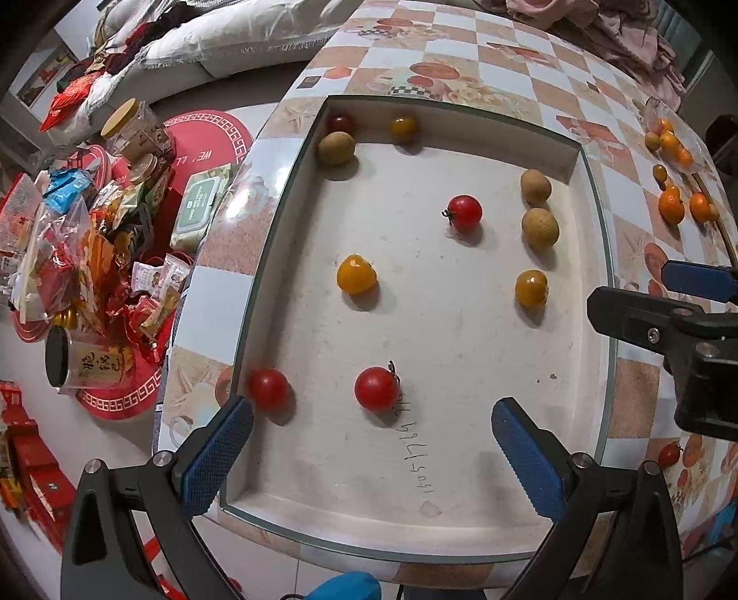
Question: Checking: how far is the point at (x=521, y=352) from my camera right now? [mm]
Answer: 153 mm

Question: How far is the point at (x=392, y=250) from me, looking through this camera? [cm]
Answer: 17.6 cm

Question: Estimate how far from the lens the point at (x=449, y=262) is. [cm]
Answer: 17.1 cm

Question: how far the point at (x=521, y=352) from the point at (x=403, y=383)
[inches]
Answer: 2.9 in

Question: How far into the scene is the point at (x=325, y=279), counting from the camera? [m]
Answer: 0.175 m

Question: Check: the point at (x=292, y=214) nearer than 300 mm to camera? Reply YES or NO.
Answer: YES

